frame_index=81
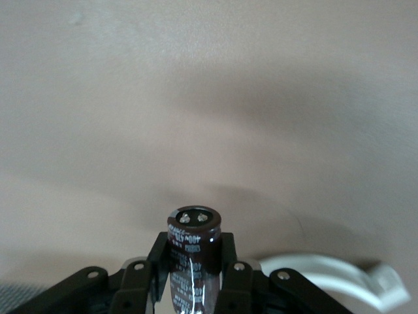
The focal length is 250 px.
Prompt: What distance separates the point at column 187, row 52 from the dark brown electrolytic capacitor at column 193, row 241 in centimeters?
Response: 12.2

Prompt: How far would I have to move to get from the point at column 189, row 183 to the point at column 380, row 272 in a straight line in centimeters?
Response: 17.2

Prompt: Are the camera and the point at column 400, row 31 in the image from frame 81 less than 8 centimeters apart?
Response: no

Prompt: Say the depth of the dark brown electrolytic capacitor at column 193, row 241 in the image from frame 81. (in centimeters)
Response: 12.9

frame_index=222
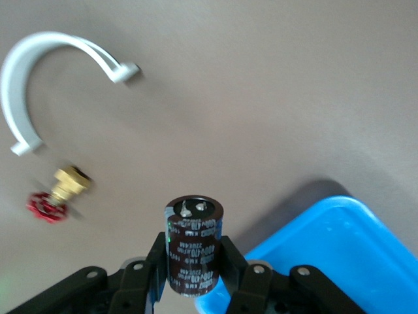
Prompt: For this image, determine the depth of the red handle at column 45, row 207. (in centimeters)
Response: 33.3

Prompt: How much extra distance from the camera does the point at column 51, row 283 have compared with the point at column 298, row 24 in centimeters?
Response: 16.3

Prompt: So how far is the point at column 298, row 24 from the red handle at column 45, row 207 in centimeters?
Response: 37.7

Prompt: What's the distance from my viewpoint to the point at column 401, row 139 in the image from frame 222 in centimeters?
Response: 27.8

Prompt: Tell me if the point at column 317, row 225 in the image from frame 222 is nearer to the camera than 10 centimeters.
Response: no

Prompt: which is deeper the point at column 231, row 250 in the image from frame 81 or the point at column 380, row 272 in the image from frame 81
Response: point at column 380, row 272 in the image from frame 81

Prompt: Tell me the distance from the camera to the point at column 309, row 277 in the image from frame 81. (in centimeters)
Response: 19.2

